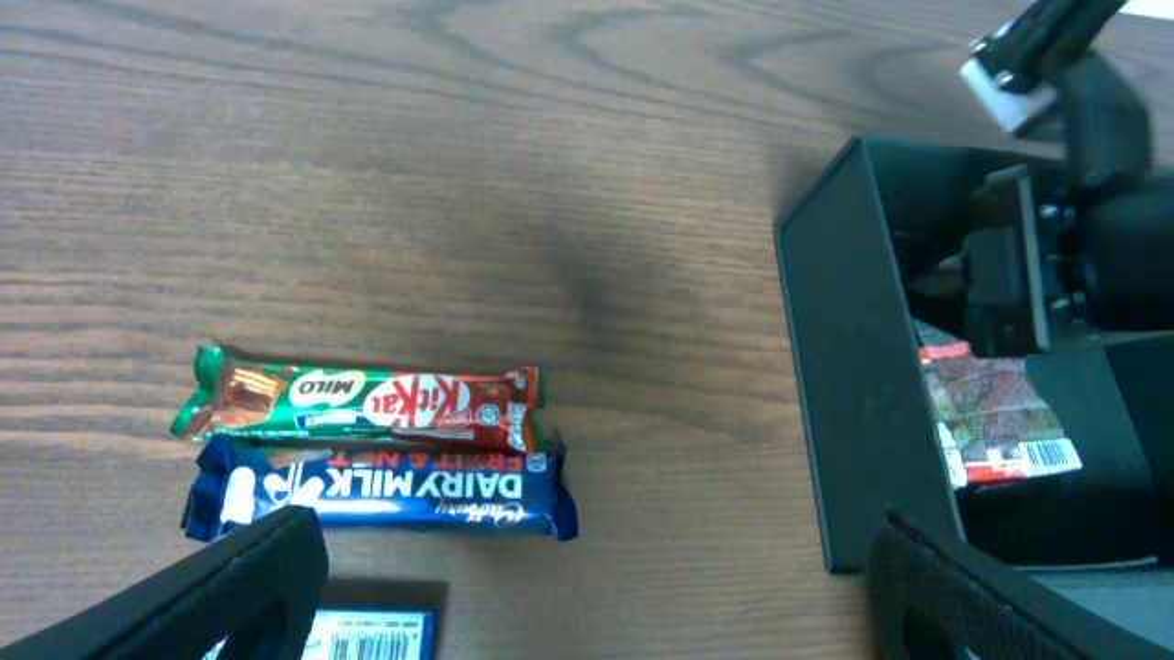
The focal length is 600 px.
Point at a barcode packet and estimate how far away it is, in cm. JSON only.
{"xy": [1000, 431], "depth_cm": 27.3}
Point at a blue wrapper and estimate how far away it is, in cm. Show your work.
Pixel: (496, 494)
Edge pixels: (191, 488), (564, 488)
Apparent span = 564 − 191 = 373 px
True span ≈ 13.6 cm
Distance = focal length × true span ÷ apparent span = 600 × 13.6 ÷ 373 = 21.9 cm
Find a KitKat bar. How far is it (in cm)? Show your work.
Pixel: (263, 402)
Edge pixels: (195, 392), (534, 409)
Apparent span = √((534 − 195)² + (409 − 392)²) = 339 px
True span ≈ 13.0 cm
Distance = focal length × true span ÷ apparent span = 600 × 13.0 ÷ 339 = 23.0 cm
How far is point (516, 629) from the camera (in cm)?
23.0
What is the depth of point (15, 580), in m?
0.20
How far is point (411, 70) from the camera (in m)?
0.33
